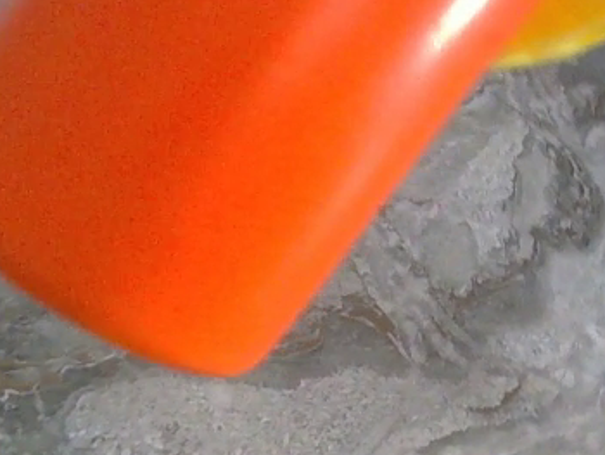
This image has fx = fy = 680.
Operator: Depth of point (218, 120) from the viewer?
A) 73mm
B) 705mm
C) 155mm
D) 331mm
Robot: A
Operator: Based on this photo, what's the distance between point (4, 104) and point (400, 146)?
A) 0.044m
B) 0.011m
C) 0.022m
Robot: A
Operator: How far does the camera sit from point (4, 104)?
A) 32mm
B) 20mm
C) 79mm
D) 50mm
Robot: C
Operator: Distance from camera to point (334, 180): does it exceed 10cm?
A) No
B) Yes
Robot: A
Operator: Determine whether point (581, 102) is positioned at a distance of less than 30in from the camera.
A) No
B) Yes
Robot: B
